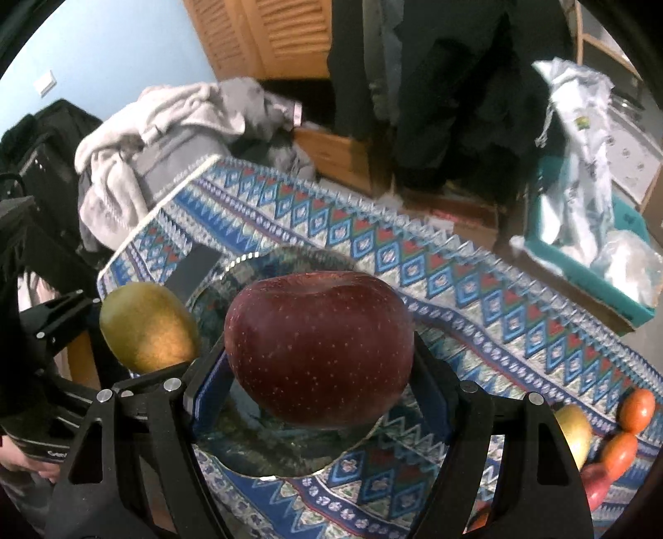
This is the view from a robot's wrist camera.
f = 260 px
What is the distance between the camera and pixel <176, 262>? 39.0 cm, roughly.
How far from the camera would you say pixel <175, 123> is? It's roughly 41.8 cm from the lens.
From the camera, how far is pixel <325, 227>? 34.3 cm, roughly.
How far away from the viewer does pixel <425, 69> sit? The camera is 28.0 cm from pixel <425, 69>.
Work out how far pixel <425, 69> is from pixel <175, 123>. I get 49.1 cm.
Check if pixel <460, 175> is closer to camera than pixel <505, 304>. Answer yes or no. no
